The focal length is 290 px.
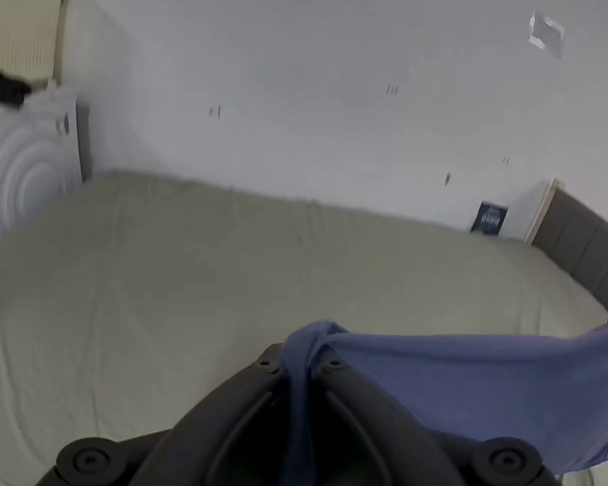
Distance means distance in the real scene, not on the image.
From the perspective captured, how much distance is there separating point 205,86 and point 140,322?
3.009ft

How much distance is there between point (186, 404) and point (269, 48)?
3.594 feet

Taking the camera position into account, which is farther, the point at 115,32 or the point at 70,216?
the point at 115,32

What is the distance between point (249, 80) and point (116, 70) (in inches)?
24.34

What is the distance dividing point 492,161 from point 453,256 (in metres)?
0.590

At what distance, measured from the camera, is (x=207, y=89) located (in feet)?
3.164

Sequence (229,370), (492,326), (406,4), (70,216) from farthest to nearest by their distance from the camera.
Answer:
(406,4)
(70,216)
(492,326)
(229,370)

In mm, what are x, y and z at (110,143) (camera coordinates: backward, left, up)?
(-1058, 889, 447)

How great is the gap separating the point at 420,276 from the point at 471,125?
752 millimetres

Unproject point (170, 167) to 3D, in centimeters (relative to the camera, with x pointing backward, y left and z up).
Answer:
(-111.8, 57.7, 32.1)

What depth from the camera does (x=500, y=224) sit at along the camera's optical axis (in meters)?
1.216

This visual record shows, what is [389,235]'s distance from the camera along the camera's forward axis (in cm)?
90.2

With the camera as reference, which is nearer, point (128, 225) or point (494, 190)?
point (128, 225)

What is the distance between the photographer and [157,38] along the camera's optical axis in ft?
2.779

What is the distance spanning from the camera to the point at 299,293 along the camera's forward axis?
1.952 feet

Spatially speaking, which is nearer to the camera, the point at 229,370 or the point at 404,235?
the point at 229,370

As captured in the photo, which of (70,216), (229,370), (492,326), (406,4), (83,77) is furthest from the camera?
(83,77)

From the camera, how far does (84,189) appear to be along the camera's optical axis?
0.809 meters

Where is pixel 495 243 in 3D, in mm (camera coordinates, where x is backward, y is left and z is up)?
(-1011, -791, -13)

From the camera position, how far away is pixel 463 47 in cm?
84.5

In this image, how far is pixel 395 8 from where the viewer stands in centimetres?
79.3

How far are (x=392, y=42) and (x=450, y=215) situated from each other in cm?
79.0

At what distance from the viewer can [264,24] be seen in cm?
84.2
